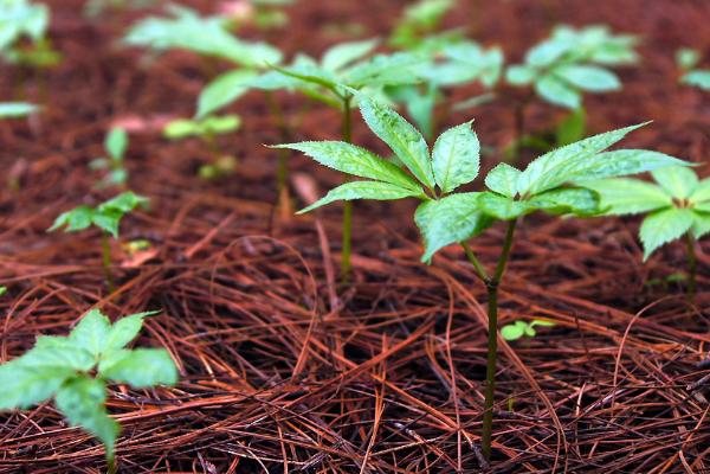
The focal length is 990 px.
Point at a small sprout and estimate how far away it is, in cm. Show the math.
Pixel: (475, 207)
Edges: (283, 147), (681, 165)
Size in the image = √((681 − 283)² + (165 − 147)²) = 398 px
True size ≈ 15.0 cm
Distance from the camera = focal length × true size ÷ size in the image = 990 × 15.0 ÷ 398 = 37.3 cm
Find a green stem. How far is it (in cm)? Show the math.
Pixel: (491, 331)
Edges: (486, 459), (510, 222)
Size in the image = √((510 − 486)² + (459 − 222)²) = 238 px
True size ≈ 9.1 cm
Distance from the camera = focal length × true size ÷ size in the image = 990 × 9.1 ÷ 238 = 37.9 cm
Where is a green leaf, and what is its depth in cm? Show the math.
Pixel: (588, 162)
Edges: (521, 174), (682, 161)
Size in the image = √((682 − 521)² + (174 − 161)²) = 162 px
True size ≈ 6.0 cm
Distance from the camera = focal length × true size ÷ size in the image = 990 × 6.0 ÷ 162 = 36.7 cm
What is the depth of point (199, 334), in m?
0.47
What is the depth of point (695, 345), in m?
0.46
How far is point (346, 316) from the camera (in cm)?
49.8
